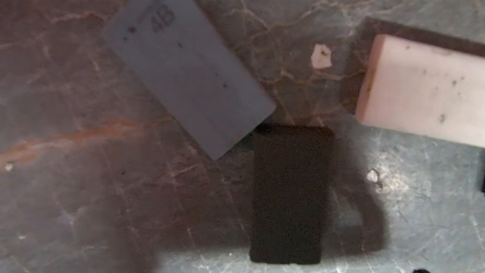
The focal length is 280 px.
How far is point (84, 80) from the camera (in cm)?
8.5
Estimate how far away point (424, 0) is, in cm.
8.4
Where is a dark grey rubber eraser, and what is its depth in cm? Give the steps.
Position in the image: (159, 34)
Endpoints: (155, 95), (221, 37)
Size in the image = sqrt((221 - 155)**2 + (95 - 37)**2) = 88 px
Physical size ~ 2.4 cm
Depth = focal length * physical size / size in the image = 280 * 2.4 / 88 = 7.6 cm
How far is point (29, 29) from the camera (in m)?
0.080
